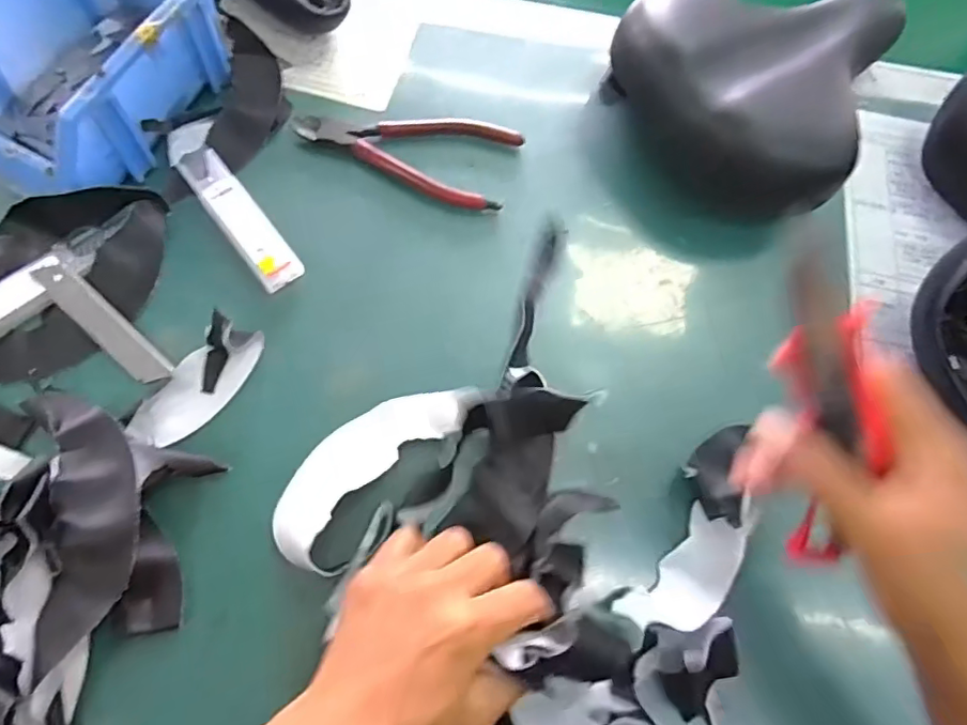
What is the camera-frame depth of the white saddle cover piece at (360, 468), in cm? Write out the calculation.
Edges: (465, 388), (309, 572)
True size across the line of sight: about 13.1 cm
Size in pixels = sqrt((465 - 309)^2 + (572 - 388)^2) = 241 px
Focal length: about 600 px
Distance = focal length * true size / size in pixels = 600 * 13.1 / 241 = 32.6 cm
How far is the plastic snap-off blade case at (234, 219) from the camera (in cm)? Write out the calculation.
Edges: (188, 153), (289, 286)
True size across the line of sight: about 10.6 cm
Size in pixels = sqrt((289 - 188)^2 + (286 - 153)^2) = 167 px
Distance = focal length * true size / size in pixels = 600 * 10.6 / 167 = 38.1 cm
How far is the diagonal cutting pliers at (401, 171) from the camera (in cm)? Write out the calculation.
Edges: (295, 119), (524, 143)
True size across the line of sight: about 16.0 cm
Size in pixels = sqrt((524 - 295)^2 + (143 - 119)^2) = 230 px
Distance = focal length * true size / size in pixels = 600 * 16.0 / 230 = 41.7 cm
